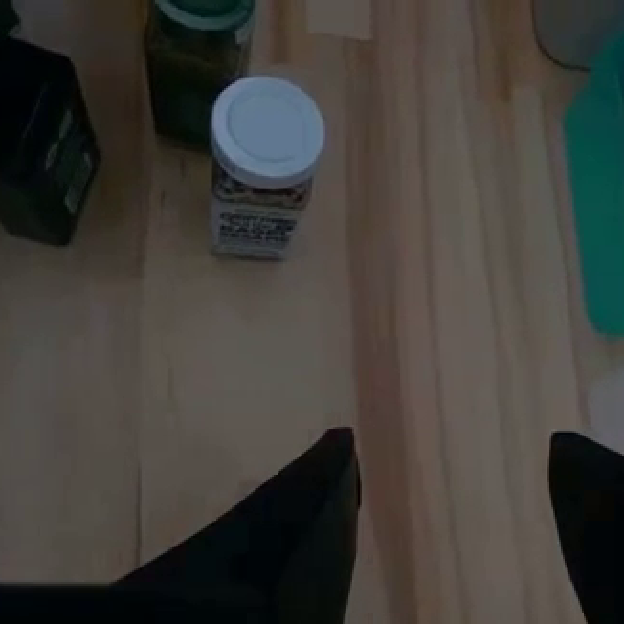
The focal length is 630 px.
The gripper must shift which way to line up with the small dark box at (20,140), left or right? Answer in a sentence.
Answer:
To grasp the small dark box at (20,140), the jaws have to slide left.
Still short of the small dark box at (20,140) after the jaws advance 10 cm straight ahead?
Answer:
Yes.
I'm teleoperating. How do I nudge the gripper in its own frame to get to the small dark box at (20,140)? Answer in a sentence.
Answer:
The hand-frame displacement from the fingertips to the small dark box at (20,140) is 16.0 cm left, 4.6 cm up and 15.8 cm forward.
